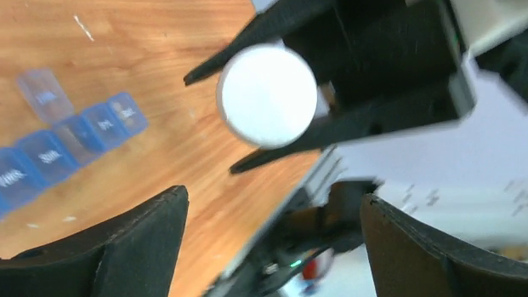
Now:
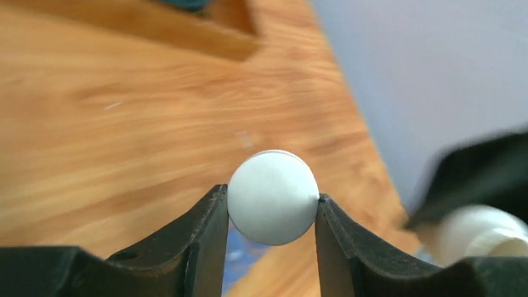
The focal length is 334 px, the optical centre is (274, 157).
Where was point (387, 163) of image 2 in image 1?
hidden
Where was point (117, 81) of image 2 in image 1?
out of view
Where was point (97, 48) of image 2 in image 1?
out of view
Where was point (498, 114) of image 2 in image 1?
hidden
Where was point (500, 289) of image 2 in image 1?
on the gripper
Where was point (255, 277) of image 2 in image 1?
[96, 182]
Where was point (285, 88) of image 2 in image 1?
out of view
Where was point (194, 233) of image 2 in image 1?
on the gripper
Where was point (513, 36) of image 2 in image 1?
out of view
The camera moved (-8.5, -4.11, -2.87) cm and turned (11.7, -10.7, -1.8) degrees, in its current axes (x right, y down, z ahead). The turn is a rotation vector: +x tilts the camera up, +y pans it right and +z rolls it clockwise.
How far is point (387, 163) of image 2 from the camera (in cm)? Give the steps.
Same point in image 1: hidden, so can't triangulate
Estimated depth ≈ 78.9 cm
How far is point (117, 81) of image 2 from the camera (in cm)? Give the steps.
Same point in image 1: out of view, so can't triangulate
Estimated depth ≈ 30.3 cm
